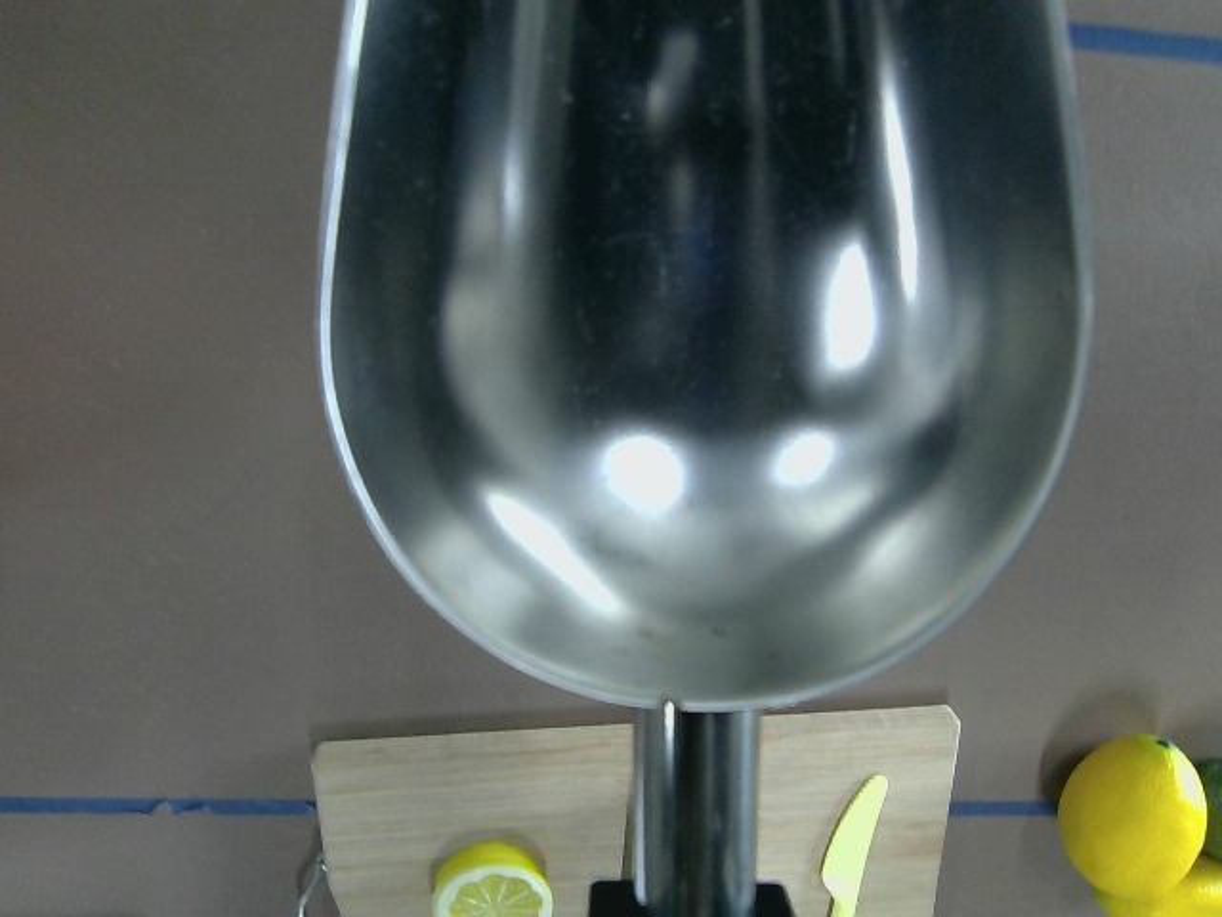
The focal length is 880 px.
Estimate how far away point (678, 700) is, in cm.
10.4
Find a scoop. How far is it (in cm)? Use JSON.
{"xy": [707, 304], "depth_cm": 12.1}
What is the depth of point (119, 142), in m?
0.34
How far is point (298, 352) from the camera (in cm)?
37.6
